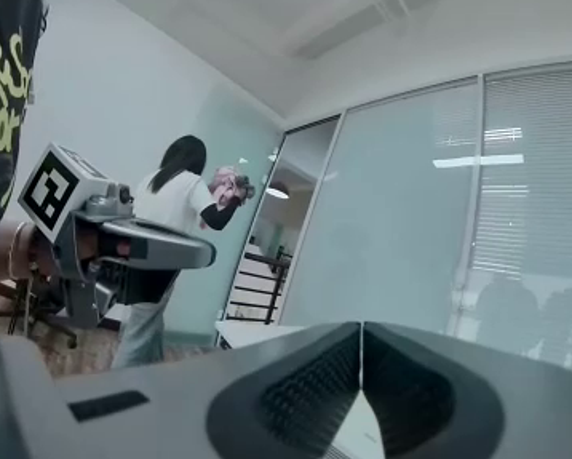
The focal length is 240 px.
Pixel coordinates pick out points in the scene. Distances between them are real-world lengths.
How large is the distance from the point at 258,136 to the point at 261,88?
1.809 feet

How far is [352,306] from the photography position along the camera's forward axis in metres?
1.18

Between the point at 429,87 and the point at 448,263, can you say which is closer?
the point at 448,263

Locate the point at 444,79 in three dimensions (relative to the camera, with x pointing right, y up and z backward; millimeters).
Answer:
(932, 939, -1093)

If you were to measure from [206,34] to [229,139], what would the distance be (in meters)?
1.14

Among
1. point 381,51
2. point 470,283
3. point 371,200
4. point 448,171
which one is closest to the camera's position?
point 470,283

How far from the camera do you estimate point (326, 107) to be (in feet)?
6.44

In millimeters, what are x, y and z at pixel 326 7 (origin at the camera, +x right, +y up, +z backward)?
(249, 2178, -1813)

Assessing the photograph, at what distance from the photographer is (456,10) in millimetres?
1182

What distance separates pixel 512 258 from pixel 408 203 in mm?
565

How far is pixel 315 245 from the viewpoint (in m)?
1.53

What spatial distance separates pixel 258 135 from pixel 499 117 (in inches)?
76.88

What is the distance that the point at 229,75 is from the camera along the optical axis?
2.13 m

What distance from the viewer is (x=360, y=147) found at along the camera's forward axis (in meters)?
1.50

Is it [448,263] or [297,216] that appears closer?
[448,263]

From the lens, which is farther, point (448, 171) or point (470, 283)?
point (448, 171)

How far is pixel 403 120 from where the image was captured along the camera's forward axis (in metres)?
1.29

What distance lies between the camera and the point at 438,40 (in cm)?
123.9

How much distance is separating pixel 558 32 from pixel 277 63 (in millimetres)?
2545

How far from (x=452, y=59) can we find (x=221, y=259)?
234.1 cm

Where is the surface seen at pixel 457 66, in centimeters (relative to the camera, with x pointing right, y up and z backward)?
(103.6, 105.5, -106.3)

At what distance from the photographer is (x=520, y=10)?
0.73m

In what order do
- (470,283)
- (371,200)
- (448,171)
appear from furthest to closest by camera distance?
(371,200), (448,171), (470,283)
